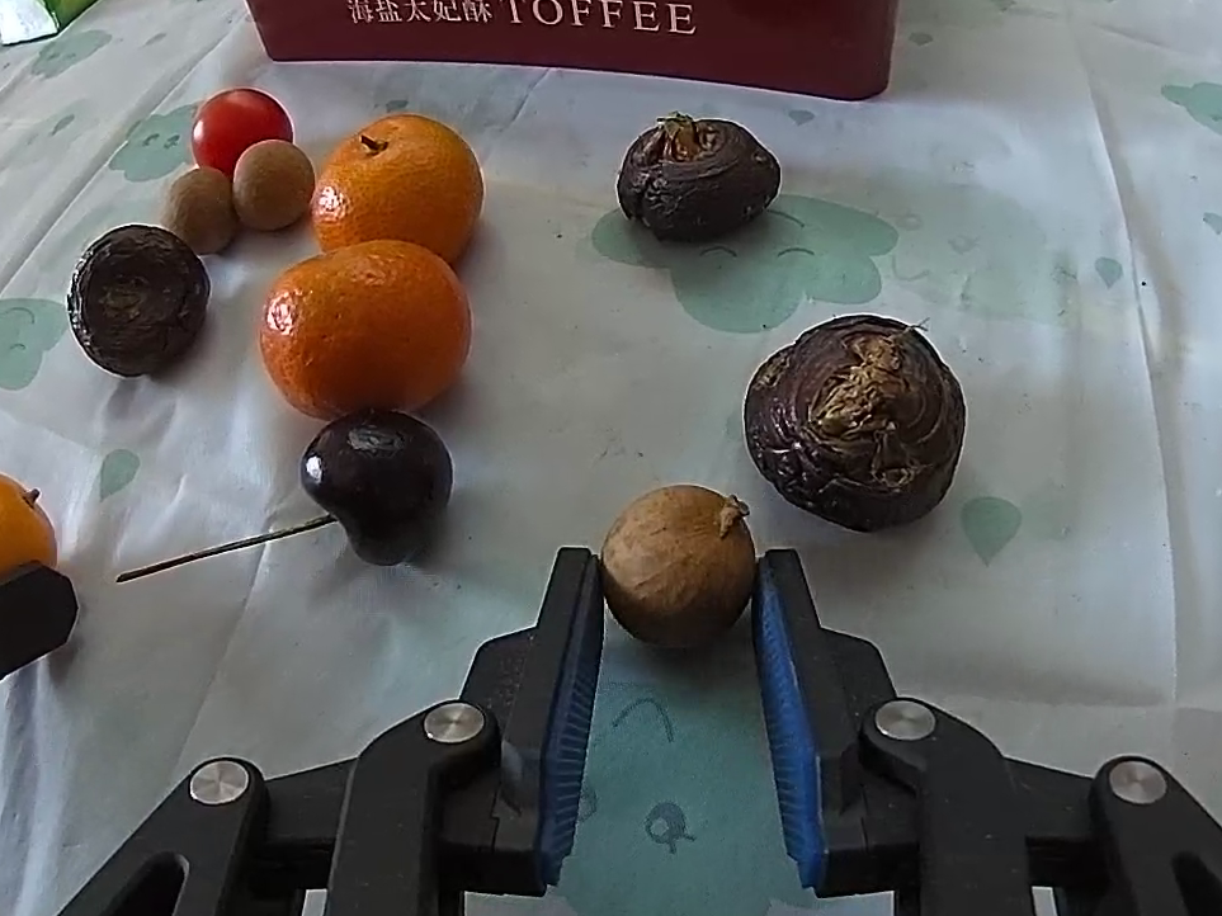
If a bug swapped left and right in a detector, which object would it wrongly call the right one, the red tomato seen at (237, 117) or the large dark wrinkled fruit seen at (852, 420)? the red tomato
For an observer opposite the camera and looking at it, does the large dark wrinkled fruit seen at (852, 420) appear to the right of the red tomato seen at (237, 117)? no
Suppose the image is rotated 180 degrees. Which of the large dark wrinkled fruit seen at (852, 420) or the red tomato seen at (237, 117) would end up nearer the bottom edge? the red tomato
